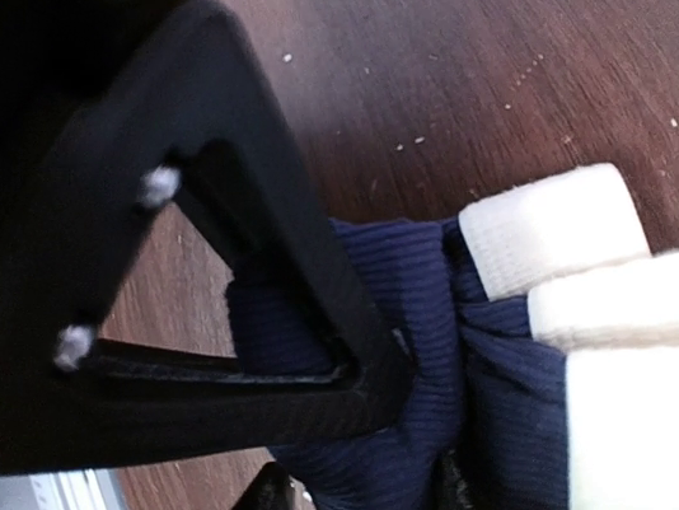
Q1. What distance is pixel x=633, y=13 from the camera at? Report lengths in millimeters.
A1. Depth: 80 mm.

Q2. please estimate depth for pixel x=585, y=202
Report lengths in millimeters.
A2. Roughly 76 mm from the viewpoint.

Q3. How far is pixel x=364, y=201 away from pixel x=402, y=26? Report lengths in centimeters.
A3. My estimate is 5.4 cm.

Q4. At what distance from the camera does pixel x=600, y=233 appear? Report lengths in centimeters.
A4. The depth is 7.5 cm.

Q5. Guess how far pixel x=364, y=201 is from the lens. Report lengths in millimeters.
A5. The depth is 117 mm.

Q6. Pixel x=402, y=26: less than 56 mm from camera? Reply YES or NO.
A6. NO

